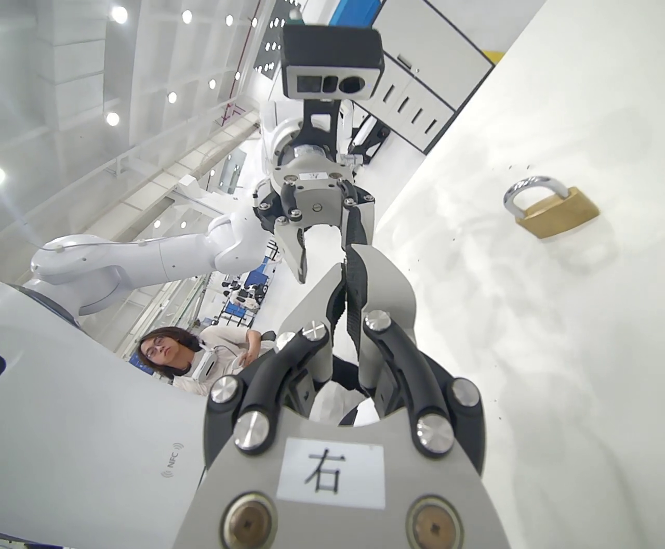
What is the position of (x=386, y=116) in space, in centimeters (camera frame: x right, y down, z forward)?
(43.1, -116.6, 195.6)

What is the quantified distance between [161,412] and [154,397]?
1.06 inches

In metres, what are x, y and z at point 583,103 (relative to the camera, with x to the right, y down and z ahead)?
(0.224, -0.143, 0.203)

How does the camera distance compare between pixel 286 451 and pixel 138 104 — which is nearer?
pixel 286 451

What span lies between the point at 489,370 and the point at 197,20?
5616 mm

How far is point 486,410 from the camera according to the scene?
0.597ft

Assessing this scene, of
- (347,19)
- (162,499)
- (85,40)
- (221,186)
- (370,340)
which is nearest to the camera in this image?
(370,340)

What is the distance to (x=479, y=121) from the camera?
0.35m

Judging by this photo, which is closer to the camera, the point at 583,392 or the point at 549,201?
the point at 583,392

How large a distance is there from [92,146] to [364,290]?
4839 mm

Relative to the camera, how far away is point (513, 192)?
170 millimetres

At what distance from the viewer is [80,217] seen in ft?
11.69

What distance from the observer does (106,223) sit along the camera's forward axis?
3.84 meters

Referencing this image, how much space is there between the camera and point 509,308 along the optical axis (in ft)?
0.65

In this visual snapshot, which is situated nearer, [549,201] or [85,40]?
[549,201]

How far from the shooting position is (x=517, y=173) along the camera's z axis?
0.811ft

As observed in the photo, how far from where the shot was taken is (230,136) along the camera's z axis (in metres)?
5.53

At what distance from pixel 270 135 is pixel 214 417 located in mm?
282

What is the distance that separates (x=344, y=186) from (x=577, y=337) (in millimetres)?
187

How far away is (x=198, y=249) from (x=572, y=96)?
21.40 inches

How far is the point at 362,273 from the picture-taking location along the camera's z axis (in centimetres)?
10.6

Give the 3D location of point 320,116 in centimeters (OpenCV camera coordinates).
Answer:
(-1.1, -13.7, 23.0)

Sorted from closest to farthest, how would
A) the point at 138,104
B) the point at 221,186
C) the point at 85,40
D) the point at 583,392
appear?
the point at 583,392 → the point at 85,40 → the point at 138,104 → the point at 221,186
